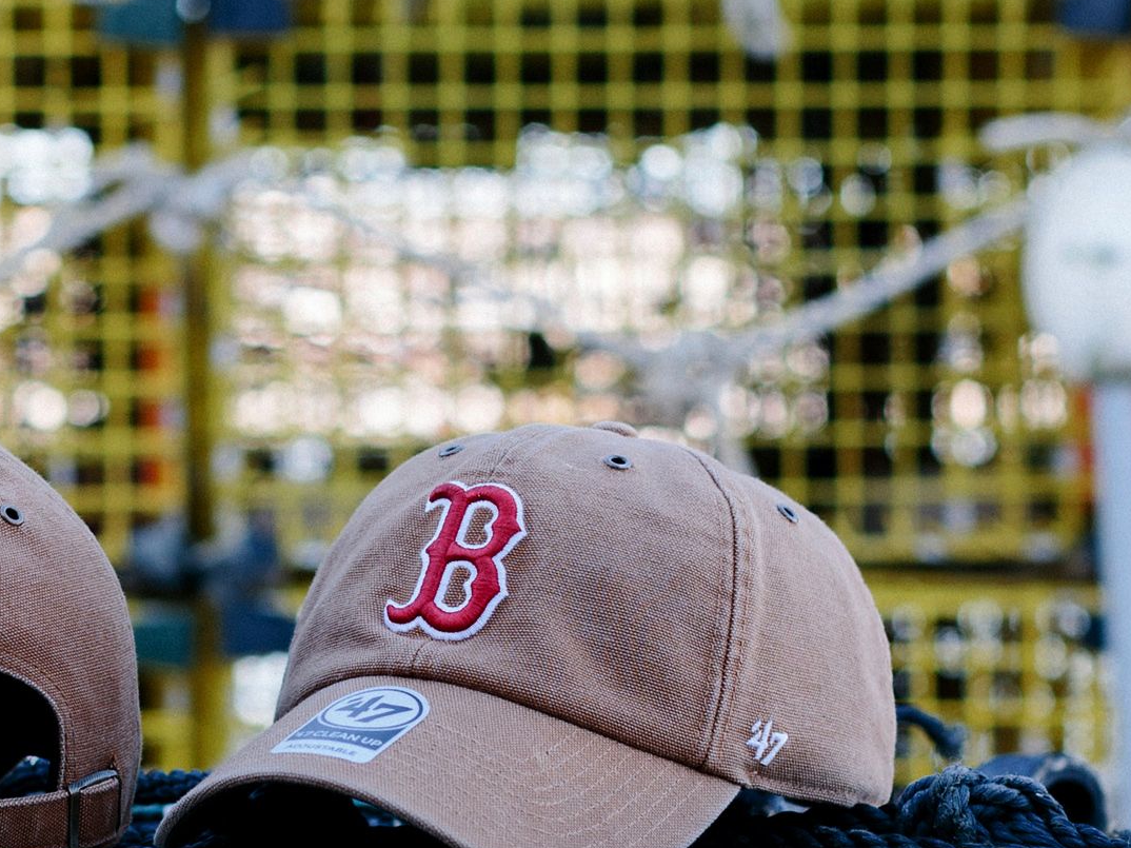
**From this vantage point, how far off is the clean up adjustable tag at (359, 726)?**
782 mm

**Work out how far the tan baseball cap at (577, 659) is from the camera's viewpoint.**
799 mm

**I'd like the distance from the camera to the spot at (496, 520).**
816 mm

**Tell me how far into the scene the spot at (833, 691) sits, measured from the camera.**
807 mm

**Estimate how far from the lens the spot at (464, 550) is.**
814 mm

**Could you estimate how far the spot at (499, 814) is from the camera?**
759 mm

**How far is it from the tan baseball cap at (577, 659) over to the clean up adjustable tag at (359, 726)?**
65 mm

